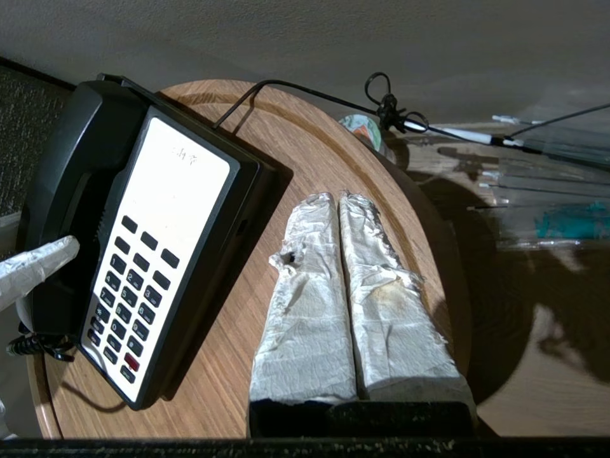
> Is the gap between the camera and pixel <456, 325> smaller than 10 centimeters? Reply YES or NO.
NO.
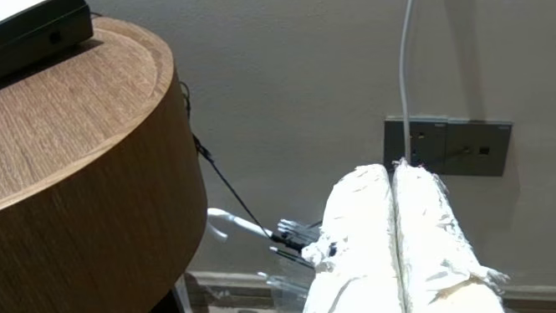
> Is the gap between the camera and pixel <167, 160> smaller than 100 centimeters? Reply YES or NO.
YES.
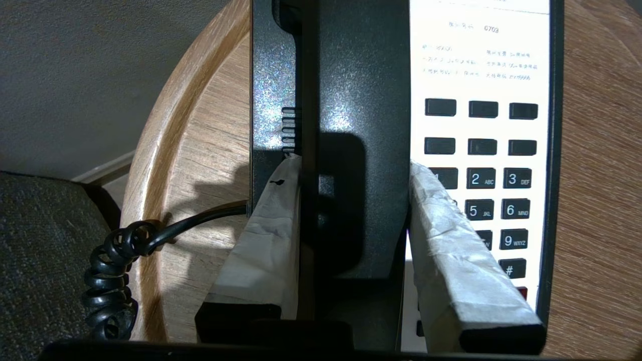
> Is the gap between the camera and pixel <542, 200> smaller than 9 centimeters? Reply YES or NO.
NO.
